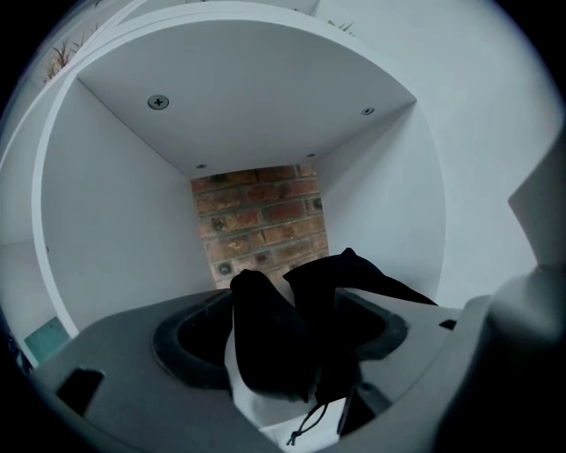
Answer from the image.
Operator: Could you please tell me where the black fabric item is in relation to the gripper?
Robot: Between the gripper's jaws
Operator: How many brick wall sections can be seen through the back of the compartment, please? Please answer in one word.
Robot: One
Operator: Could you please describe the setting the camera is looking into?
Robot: A white shelf compartment
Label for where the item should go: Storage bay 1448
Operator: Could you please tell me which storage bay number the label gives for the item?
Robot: The label says the item should go to storage bay 1448.
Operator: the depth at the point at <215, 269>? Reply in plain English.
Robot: Somewhere near 12.0 in.
